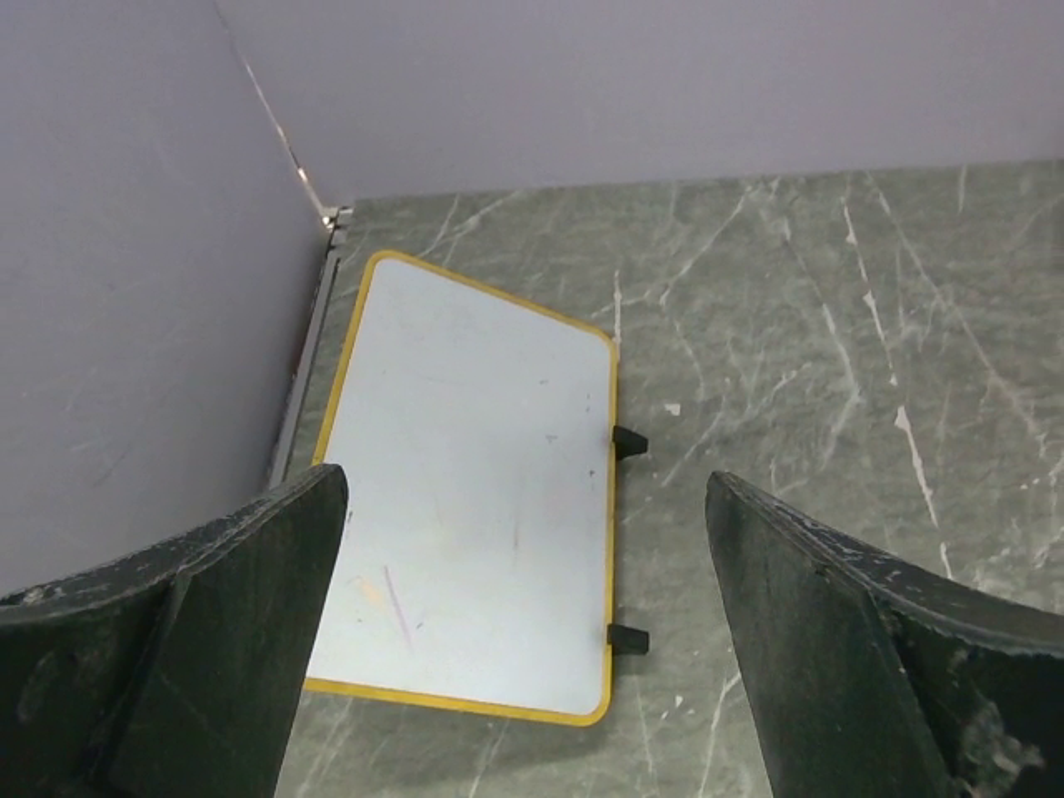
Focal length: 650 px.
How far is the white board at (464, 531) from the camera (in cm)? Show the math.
True size ≈ 29.6 cm
Opposite edges: (457, 707), (474, 282)
Apparent size = √((474 − 457)² + (707 − 282)²) = 425 px
Distance from the camera = focal length × true size ÷ apparent size = 650 × 29.6 ÷ 425 = 45.3 cm
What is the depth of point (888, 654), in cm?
7.2
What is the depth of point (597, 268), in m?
0.62
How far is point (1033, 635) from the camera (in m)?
0.06
